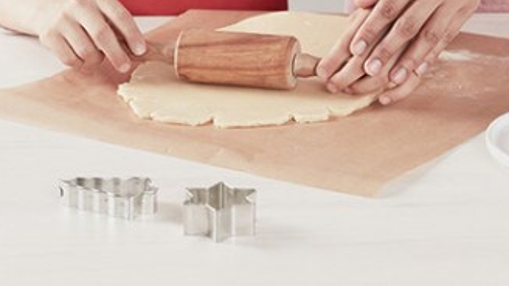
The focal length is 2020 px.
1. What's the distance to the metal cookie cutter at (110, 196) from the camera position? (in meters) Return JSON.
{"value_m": 1.56}
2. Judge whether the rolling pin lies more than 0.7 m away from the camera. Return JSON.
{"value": true}
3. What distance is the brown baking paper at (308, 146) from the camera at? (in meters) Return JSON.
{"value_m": 1.68}
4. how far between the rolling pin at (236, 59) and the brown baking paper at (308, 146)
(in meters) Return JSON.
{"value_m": 0.16}
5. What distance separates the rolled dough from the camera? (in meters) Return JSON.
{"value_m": 1.79}
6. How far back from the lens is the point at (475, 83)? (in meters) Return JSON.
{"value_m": 1.86}
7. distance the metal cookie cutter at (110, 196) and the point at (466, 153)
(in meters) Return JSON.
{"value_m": 0.32}
